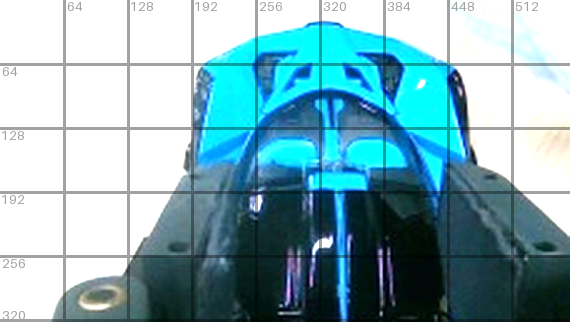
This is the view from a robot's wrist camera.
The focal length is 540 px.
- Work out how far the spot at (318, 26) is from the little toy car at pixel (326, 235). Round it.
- 7 cm
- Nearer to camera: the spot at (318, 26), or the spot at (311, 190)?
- the spot at (311, 190)
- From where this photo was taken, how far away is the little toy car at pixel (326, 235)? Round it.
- 9 cm
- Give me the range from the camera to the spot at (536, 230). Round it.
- 7 cm
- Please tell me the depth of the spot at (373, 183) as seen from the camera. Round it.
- 9 cm
